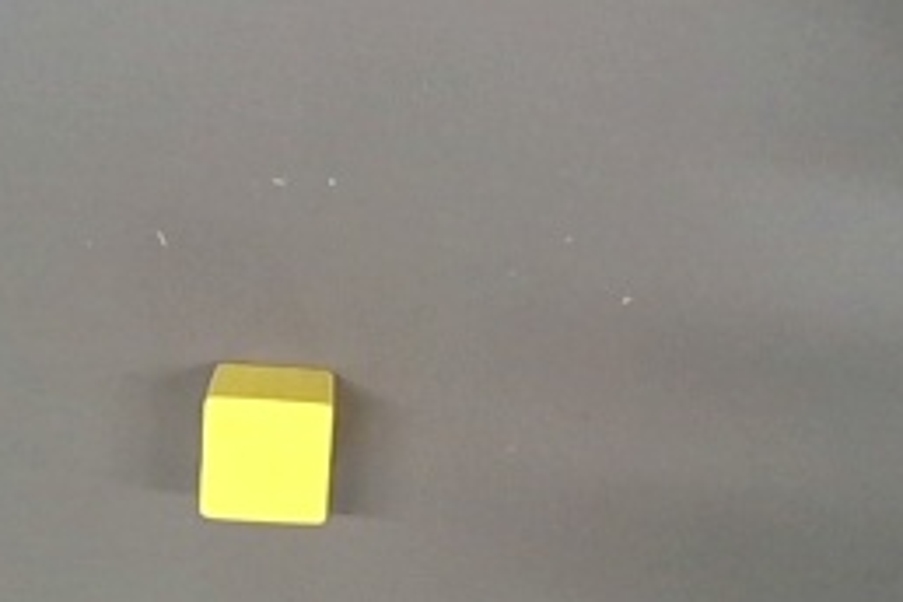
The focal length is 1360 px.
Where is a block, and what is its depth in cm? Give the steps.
Pixel: (267, 414)
Edges: (263, 523), (271, 370)
Size in the image = √((271 - 263)² + (523 - 370)²) = 153 px
Real size ≈ 6.1 cm
Depth = focal length · real size / size in the image = 1360 · 6.1 / 153 = 54.2 cm
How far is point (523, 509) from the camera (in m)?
0.58
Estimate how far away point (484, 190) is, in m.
0.56
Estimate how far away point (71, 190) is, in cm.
56.3
